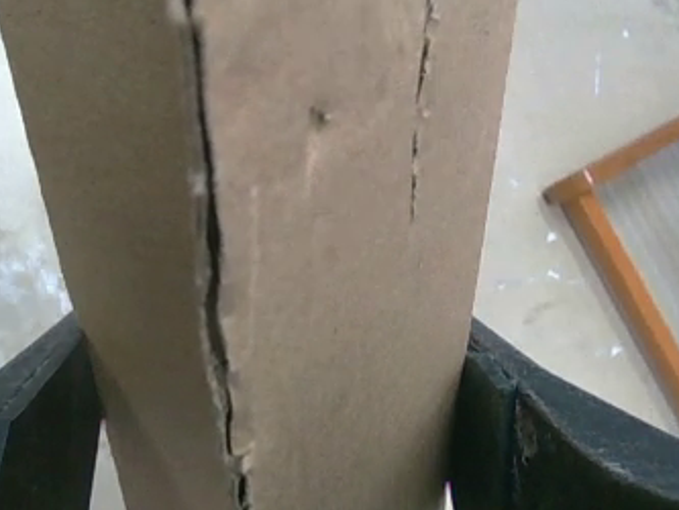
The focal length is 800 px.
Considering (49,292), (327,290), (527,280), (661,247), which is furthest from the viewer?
(661,247)

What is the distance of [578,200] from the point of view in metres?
0.441

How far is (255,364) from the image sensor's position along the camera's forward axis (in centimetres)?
9.5

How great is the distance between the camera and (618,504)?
7.3 centimetres

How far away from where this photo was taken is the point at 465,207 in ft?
0.370

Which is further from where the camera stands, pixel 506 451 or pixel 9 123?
pixel 9 123

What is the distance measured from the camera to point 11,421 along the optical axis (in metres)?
0.093

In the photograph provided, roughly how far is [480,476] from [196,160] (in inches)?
2.70

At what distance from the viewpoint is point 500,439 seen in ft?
0.363

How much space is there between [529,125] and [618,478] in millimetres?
419

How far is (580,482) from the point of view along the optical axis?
0.082 meters

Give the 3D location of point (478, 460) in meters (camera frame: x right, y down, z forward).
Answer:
(0.021, 0.031, 0.123)

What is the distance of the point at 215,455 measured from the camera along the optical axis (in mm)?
104

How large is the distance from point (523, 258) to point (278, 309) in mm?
369

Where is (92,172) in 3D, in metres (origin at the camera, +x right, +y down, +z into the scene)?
(-0.030, -0.010, 0.096)

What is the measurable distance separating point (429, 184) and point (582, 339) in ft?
1.213

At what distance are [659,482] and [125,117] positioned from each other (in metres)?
0.064

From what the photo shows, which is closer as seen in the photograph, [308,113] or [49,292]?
[308,113]

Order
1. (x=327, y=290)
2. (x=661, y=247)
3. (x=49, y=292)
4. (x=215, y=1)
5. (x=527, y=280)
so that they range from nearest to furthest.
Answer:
(x=215, y=1), (x=327, y=290), (x=49, y=292), (x=527, y=280), (x=661, y=247)

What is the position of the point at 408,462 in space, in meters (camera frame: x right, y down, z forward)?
(0.011, 0.032, 0.127)

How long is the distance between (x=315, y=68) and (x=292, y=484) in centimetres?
5.6

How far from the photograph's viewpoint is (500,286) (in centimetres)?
43.5

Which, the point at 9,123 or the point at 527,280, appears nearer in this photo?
the point at 9,123
